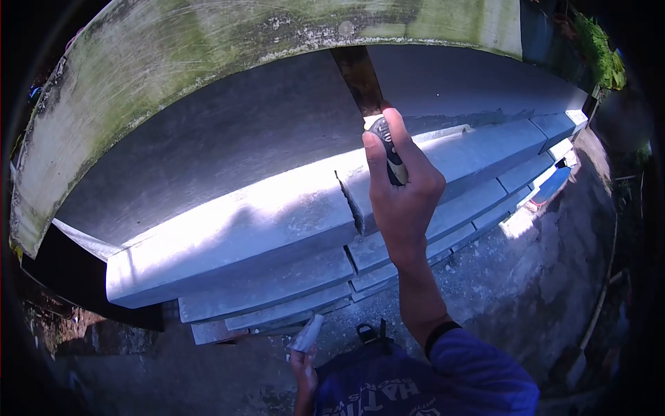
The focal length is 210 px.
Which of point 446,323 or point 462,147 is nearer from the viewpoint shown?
point 446,323

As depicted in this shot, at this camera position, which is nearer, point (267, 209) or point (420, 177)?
point (420, 177)

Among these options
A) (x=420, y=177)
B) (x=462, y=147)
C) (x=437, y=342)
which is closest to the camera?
(x=420, y=177)

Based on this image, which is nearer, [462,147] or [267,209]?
[267,209]

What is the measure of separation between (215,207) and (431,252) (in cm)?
75.7

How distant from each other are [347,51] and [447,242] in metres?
0.796

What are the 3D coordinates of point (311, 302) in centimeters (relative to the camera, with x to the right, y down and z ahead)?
(-7.8, 33.3, 71.1)

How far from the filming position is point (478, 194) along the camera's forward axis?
0.557 meters

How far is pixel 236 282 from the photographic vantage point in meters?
0.494

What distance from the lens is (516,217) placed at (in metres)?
1.519

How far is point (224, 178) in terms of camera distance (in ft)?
0.816

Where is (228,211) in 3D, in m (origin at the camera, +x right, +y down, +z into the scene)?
(-0.151, 0.003, 0.282)

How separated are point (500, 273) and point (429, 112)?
1.784 metres

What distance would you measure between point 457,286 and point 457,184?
1.462 m

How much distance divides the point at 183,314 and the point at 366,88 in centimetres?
67.4

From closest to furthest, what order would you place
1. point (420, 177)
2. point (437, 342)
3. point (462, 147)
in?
1. point (420, 177)
2. point (437, 342)
3. point (462, 147)

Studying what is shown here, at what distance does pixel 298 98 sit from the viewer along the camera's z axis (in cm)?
19.8

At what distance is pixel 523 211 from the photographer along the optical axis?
158.0 cm

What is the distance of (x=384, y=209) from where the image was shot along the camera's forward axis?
0.670ft

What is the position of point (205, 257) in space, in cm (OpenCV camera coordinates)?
(-17.3, 6.5, 24.8)

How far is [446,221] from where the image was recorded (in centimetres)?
53.7

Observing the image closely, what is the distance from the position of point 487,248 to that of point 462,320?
0.661m

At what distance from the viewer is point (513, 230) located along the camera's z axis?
1489 mm
